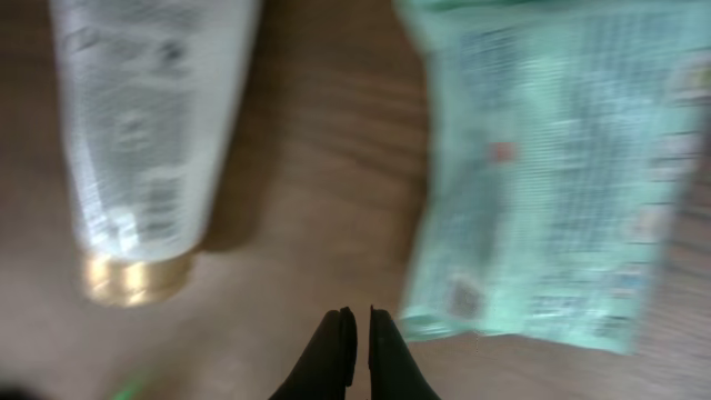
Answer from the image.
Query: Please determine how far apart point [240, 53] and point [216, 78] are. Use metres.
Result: ~0.013 metres
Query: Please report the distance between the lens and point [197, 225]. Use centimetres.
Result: Somewhere near 16.0 centimetres.
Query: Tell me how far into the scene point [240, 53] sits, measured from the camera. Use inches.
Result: It's 5.4 inches away.
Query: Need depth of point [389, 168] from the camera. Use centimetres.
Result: Roughly 14.6 centimetres from the viewpoint.
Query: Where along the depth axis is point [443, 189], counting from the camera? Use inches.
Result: I'd say 5.6 inches.
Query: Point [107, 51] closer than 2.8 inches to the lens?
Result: no
